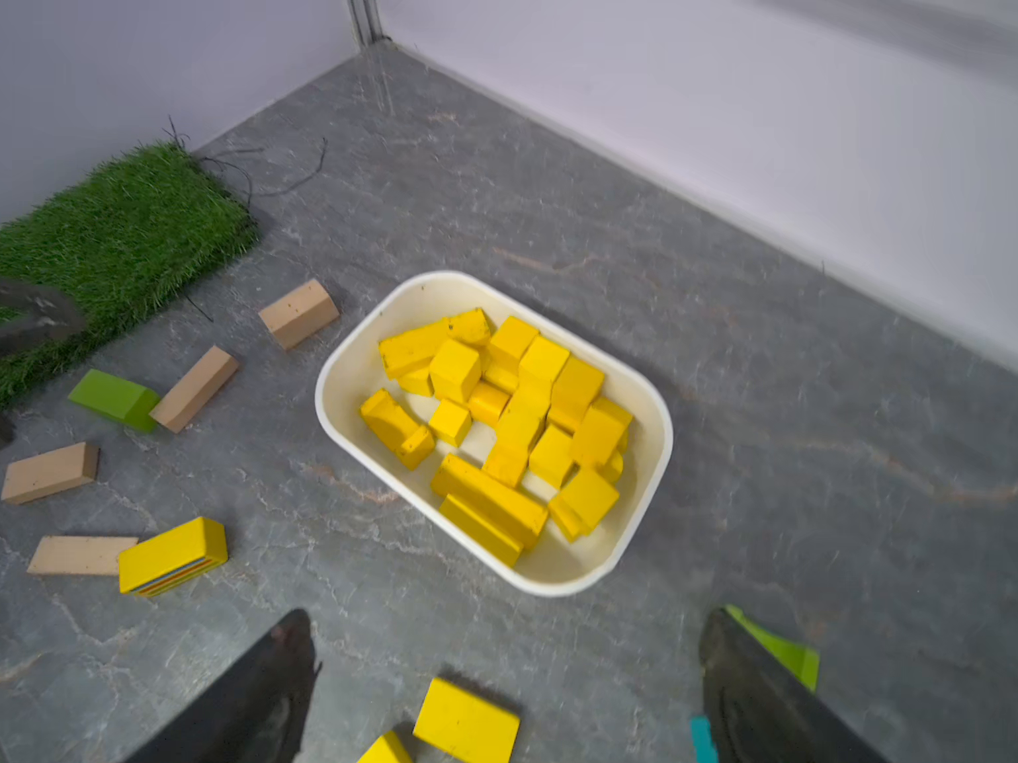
[request] Estimate how far from the lens the large yellow block near 518,516 is. A rough figure will do. Reply in plain English.
[reply] The depth of the large yellow block near 518,516 is 33 centimetres.
[request] Please tell me how long the small yellow block near 469,728 is. A rough figure will do. Reply in plain English.
[reply] From one end to the other, the small yellow block near 469,728 is roughly 6 centimetres.
[request] Of the small yellow block near 469,728 and the cube near 456,361, which sits deeper in the scene? Reply in plain English.
[reply] Comparing the small yellow block near 469,728 with the cube near 456,361, the object at greater depth is the cube.
